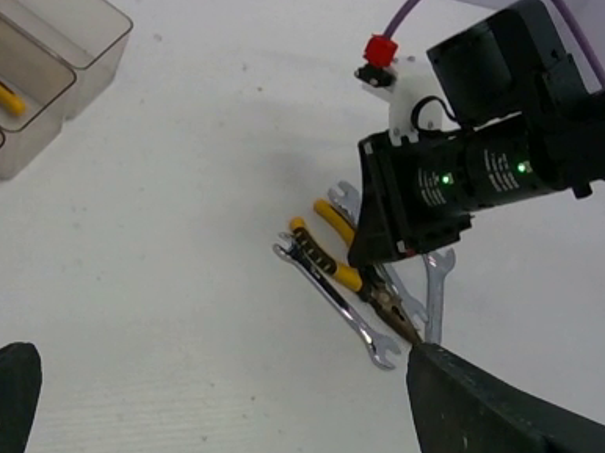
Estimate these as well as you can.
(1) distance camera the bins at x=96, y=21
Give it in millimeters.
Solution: Approximately 500 millimeters.
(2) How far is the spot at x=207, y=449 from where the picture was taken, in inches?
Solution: Close to 16.1 inches.
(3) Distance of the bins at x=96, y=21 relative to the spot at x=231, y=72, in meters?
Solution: 0.143 meters
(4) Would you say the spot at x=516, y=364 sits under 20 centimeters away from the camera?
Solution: no
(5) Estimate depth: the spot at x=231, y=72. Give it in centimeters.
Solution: The camera is 60.3 centimeters from the spot at x=231, y=72.
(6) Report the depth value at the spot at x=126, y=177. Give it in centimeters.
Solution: Roughly 48.4 centimeters.
